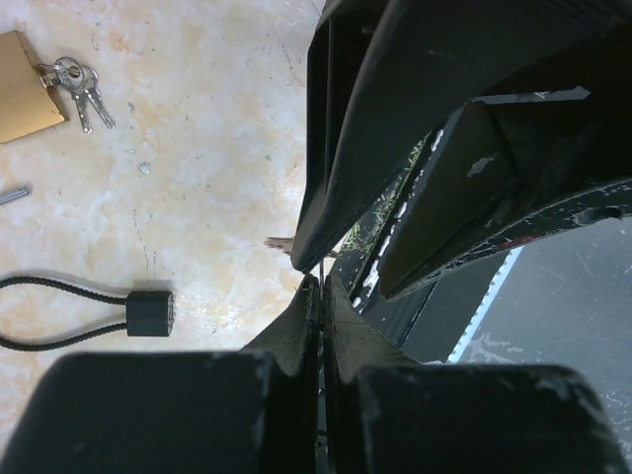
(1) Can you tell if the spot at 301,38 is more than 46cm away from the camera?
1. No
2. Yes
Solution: 1
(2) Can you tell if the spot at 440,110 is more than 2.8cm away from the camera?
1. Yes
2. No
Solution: 1
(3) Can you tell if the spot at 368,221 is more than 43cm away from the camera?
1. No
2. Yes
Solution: 1
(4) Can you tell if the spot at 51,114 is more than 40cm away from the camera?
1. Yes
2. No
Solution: 2
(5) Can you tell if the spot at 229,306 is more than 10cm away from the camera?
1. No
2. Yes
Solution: 2
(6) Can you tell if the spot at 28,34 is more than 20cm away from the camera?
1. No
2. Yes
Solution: 2
